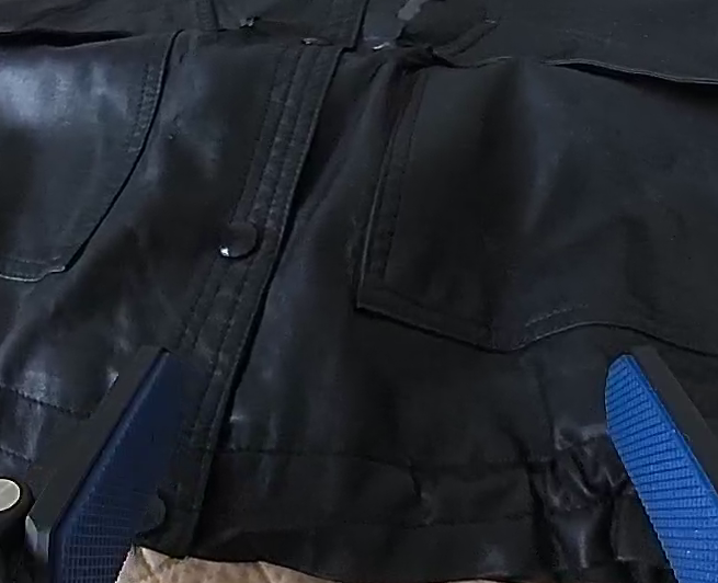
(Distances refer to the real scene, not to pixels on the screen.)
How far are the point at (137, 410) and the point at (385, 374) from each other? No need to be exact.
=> roughly 12 centimetres
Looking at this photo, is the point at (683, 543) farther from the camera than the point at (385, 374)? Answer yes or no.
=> no
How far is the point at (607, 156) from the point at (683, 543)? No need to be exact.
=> roughly 20 centimetres
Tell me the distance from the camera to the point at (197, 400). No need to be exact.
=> roughly 21 centimetres
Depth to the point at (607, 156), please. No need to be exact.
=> roughly 25 centimetres
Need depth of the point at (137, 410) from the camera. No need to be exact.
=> roughly 10 centimetres
